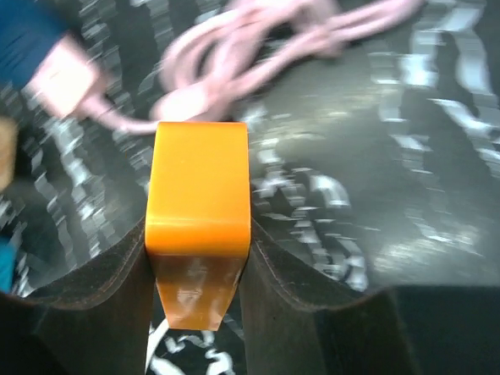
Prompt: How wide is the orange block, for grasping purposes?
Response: 3.0 centimeters

